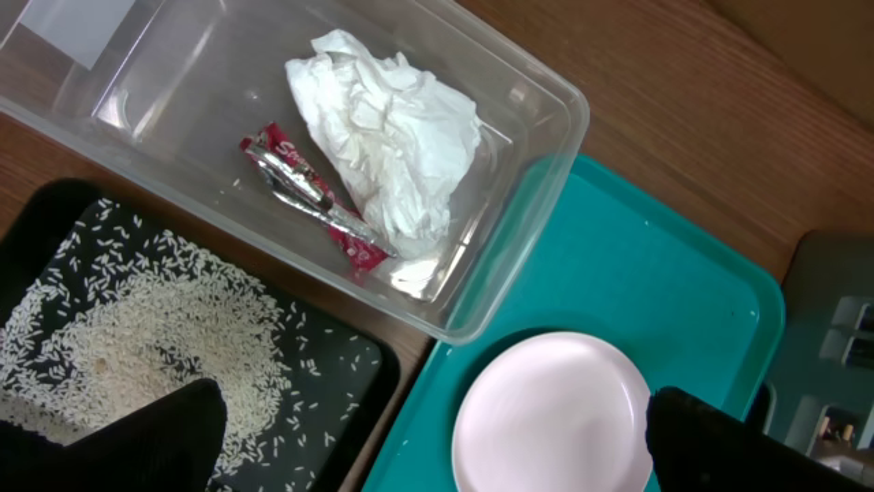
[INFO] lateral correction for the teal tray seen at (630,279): Right
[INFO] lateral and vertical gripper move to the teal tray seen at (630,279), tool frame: Right by 18cm and down by 13cm
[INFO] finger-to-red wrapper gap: 25cm
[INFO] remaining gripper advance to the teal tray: 28cm
